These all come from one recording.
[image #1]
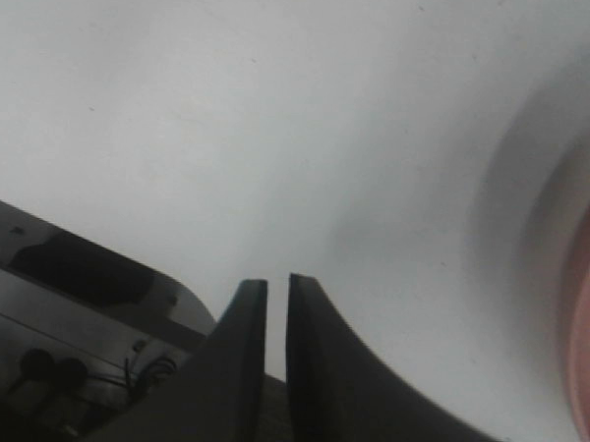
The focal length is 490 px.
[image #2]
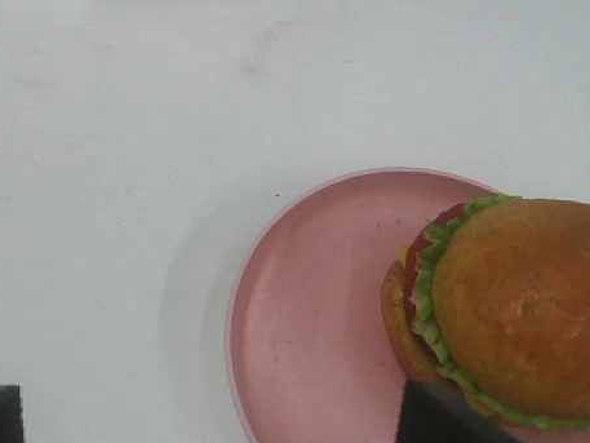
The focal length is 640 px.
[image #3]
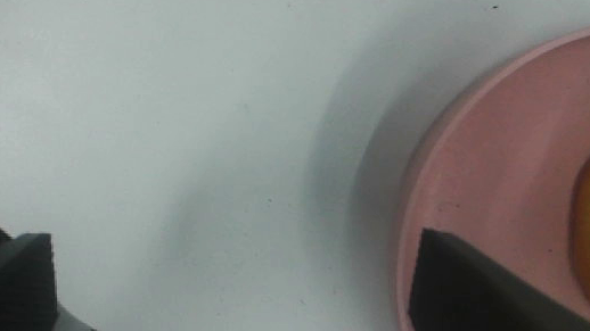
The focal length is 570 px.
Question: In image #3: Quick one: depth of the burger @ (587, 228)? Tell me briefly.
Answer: Looks like 250 mm.

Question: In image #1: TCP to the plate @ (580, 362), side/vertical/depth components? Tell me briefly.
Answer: The fingertips need to go 131 mm right, 73 mm down and 66 mm forward.

